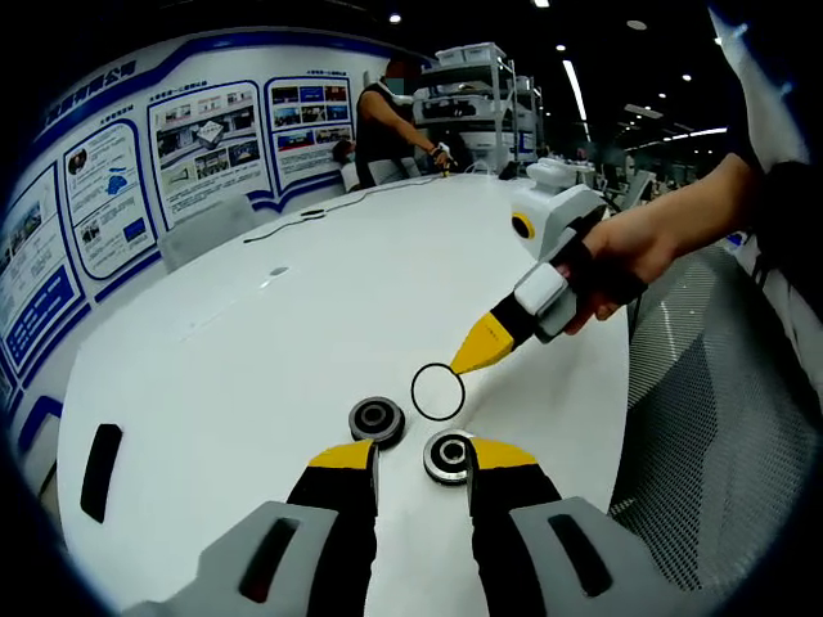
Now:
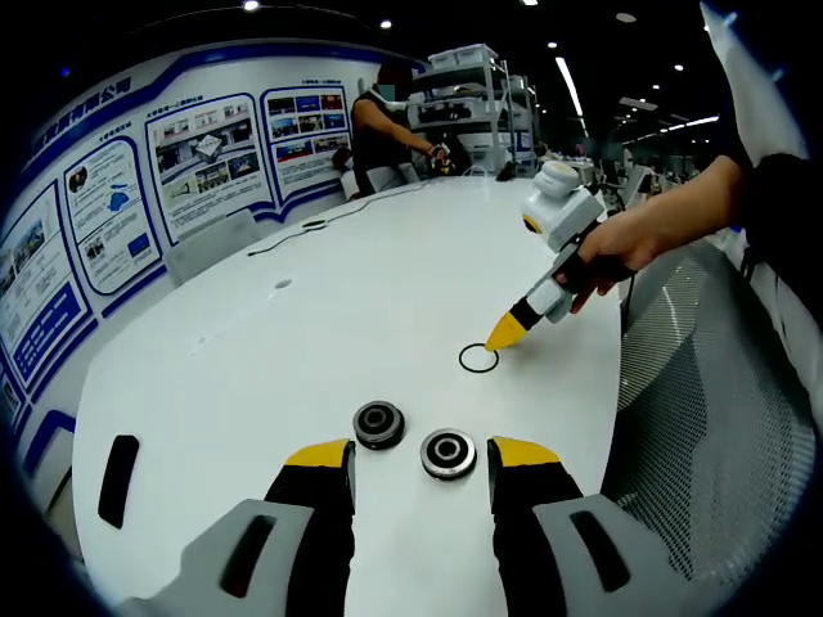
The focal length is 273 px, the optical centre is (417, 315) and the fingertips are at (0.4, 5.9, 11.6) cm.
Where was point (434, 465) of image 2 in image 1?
[438, 469]
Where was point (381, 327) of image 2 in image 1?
[378, 318]
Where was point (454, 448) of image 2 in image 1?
[460, 451]
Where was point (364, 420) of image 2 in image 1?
[361, 418]
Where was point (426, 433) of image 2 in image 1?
[430, 434]
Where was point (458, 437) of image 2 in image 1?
[465, 439]
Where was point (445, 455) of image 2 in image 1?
[450, 458]
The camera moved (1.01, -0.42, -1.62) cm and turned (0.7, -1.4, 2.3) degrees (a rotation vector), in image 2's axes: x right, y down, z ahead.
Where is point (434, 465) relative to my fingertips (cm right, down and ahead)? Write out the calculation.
Match in image 1: (438, 469)
Lens distortion: too large to triangulate
Estimated depth ~ 18.0 cm
Right of the camera ~ 1.2 cm
Down from the camera ~ 11.1 cm
From the fingertips = (right, down, depth) - fingertips = (1.2, 11.1, 18.0) - (0.4, 5.9, 11.6) = (0.8, 5.2, 6.4) cm
Between the fingers? no
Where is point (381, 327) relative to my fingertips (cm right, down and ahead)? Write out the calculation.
Match in image 1: (378, 318)
Lens distortion: small
Without the rotation = (378, 318) rotated by (-0.7, 1.4, -2.3) degrees = (385, 323)
Shift in x = 385 - 381 = 4 px, too small to triangulate
Estimated depth ~ 36.3 cm
Right of the camera = (x - centre x) * depth / focal length = (381 - 417) * 36.3 / 273 = -4.8 cm
Down from the camera = (y - centre y) * depth / focal length = (327 - 315) * 36.3 / 273 = 1.6 cm
From the fingertips = (right, down, depth) - fingertips = (-4.8, 1.6, 36.3) - (0.4, 5.9, 11.6) = (-5.2, -4.3, 24.7) cm
Between the fingers? no
